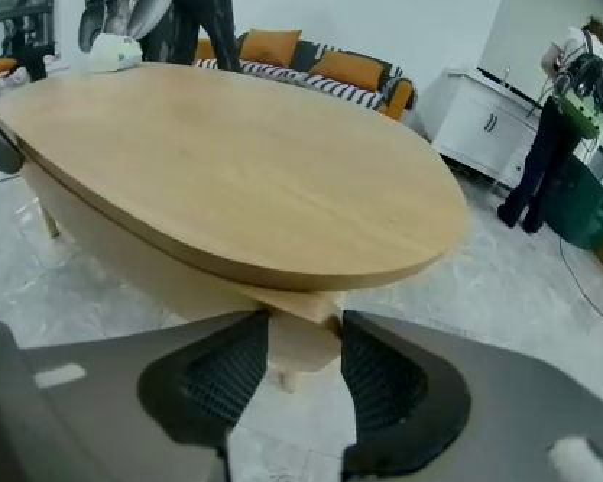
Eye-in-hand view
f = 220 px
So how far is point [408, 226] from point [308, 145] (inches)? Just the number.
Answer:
4.7
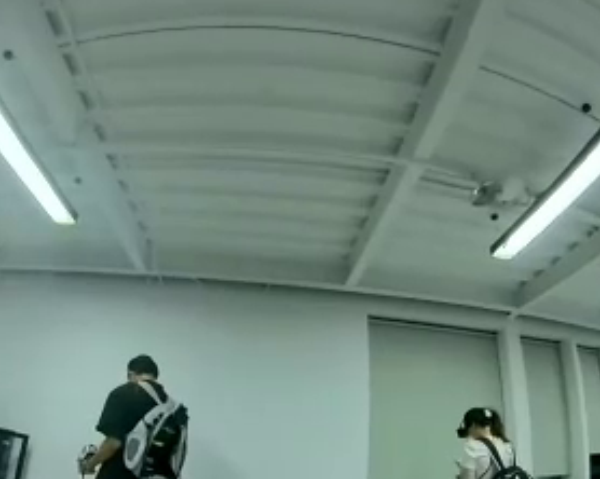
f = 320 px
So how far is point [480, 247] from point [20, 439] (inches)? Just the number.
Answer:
159.0
